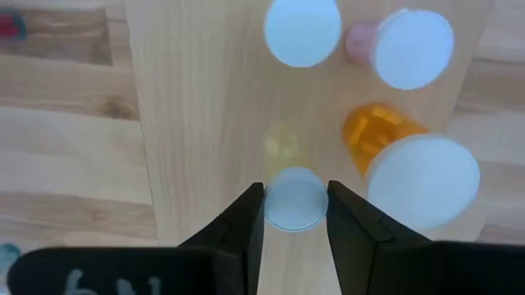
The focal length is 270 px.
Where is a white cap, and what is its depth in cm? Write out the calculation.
Pixel: (296, 203)
Edge pixels: (296, 167), (296, 231)
Size in pixels = 231 - 167 = 64 px
Physical size: about 2.4 cm
Distance = focal length * physical size / size in pixels = 270 * 2.4 / 64 = 10.1 cm
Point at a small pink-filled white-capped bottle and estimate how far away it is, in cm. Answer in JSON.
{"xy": [404, 44], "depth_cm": 9.1}
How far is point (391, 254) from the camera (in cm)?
5.6
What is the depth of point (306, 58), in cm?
9.8
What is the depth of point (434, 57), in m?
0.092
